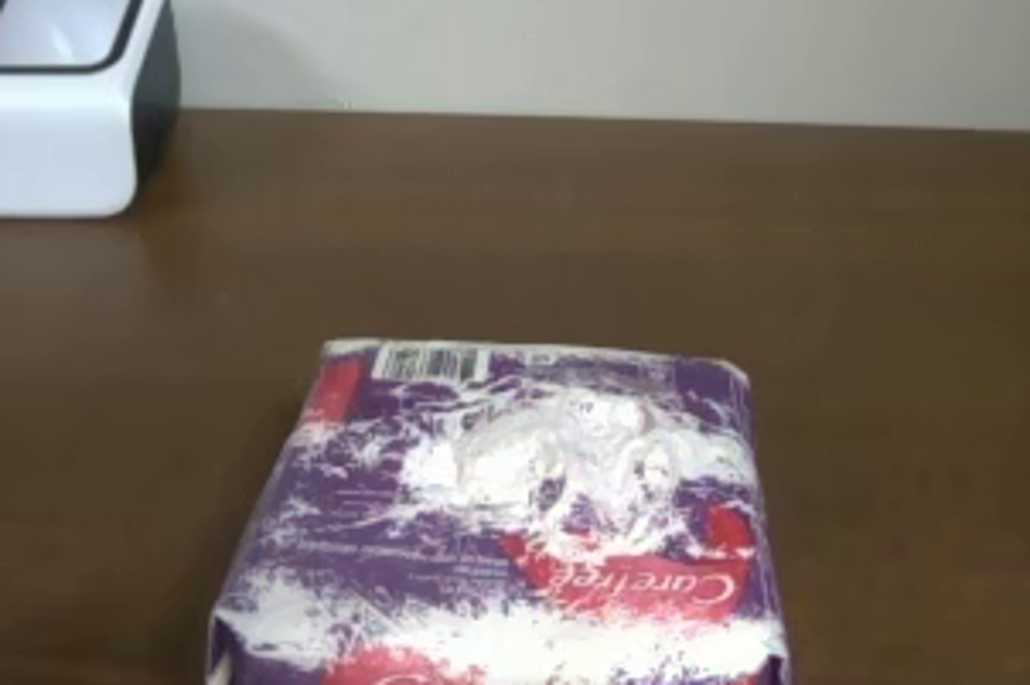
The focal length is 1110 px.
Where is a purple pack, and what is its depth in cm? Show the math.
Location: (496, 628)
Endpoints: (237, 559), (775, 589)
Size in pixels = √((775 − 237)² + (589 − 559)²) = 539 px
Real size ≈ 12.3 cm
Depth = focal length × real size ÷ size in pixels = 1110 × 12.3 ÷ 539 = 25.3 cm
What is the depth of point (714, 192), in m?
0.552
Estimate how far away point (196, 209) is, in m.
0.531
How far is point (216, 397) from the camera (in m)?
0.405
